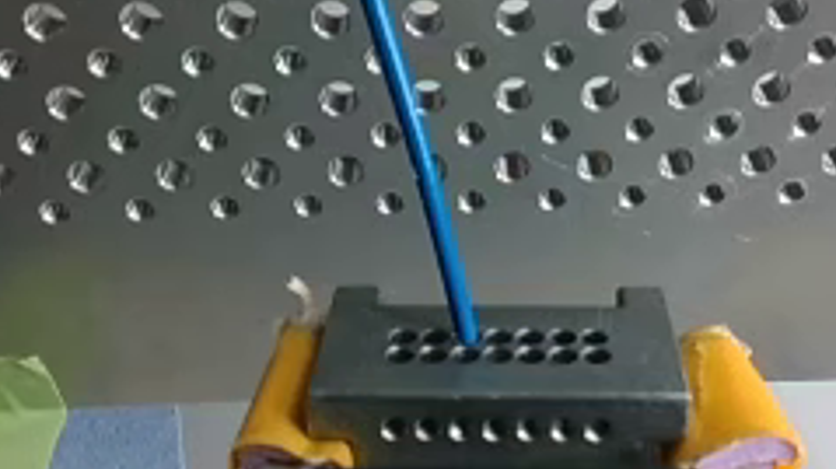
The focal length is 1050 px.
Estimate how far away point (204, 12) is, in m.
0.225
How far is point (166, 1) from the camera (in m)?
0.223
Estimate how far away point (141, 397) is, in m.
0.293
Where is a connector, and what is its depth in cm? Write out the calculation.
Position in the image: (491, 369)
Edges: (313, 378), (680, 378)
Span in pixels = 680 − 313 = 367 px
True span ≈ 4.0 cm
Distance from the camera = focal length × true span / span in pixels = 1050 × 4.0 / 367 = 11.4 cm
